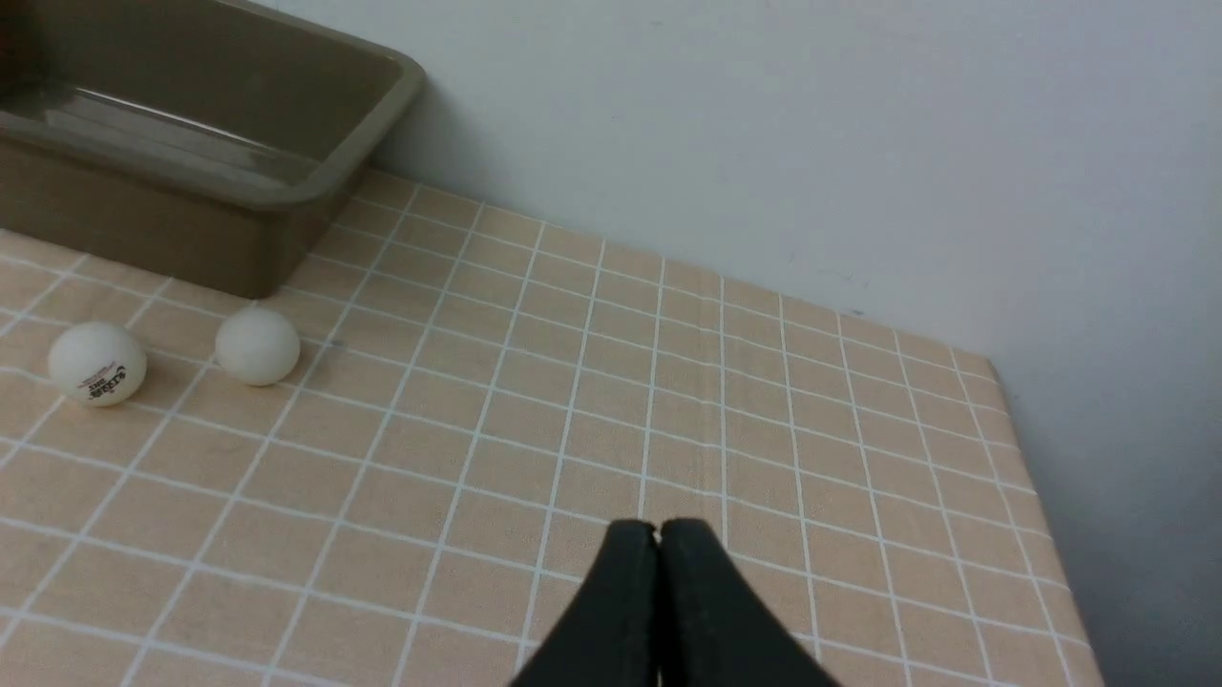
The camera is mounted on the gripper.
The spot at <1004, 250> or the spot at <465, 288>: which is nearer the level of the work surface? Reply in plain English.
The one that's lower is the spot at <465, 288>.
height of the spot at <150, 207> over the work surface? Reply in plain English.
The spot at <150, 207> is 5.6 centimeters above the work surface.
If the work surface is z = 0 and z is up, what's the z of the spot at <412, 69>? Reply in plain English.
The spot at <412, 69> is 9.0 centimeters above the work surface.
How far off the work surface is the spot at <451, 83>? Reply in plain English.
The spot at <451, 83> is 8.1 centimeters above the work surface.
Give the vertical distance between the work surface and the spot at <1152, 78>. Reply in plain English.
Measured up from the work surface, the spot at <1152, 78> is at 23.4 centimeters.
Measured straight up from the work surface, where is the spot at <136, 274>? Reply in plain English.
The spot at <136, 274> is 0.0 centimeters above the work surface.
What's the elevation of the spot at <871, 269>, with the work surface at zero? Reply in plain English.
Relative to the work surface, the height of the spot at <871, 269> is 4.4 centimeters.
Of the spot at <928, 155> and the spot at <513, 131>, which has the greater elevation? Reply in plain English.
The one that's higher is the spot at <928, 155>.
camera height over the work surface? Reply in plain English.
The lens's height over the work surface is 34.2 centimeters.
